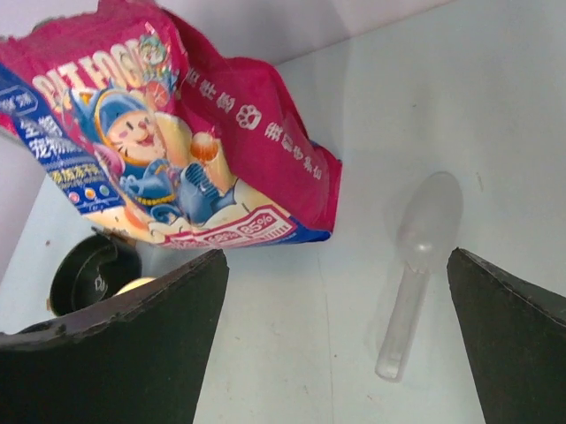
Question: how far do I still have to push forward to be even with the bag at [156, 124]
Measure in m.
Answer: 0.179

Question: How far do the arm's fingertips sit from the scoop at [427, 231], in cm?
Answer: 28.8

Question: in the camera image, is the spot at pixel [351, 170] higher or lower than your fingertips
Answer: higher

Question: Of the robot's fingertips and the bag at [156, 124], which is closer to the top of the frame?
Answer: the bag at [156, 124]

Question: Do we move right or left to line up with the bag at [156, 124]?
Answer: left

